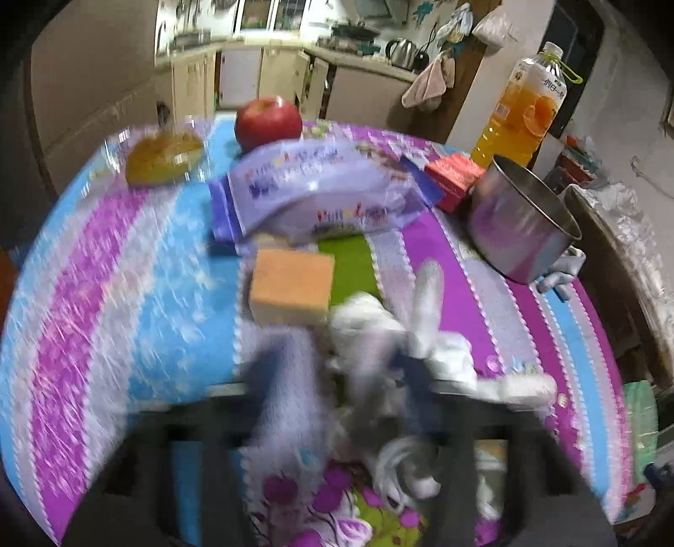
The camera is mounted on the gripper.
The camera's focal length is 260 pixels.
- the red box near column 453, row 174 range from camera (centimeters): 26.6
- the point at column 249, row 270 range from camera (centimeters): 17.7
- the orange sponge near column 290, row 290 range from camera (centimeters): 13.9
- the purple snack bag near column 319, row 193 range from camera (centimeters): 16.6
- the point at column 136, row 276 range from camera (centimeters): 15.0
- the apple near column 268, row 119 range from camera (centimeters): 22.5
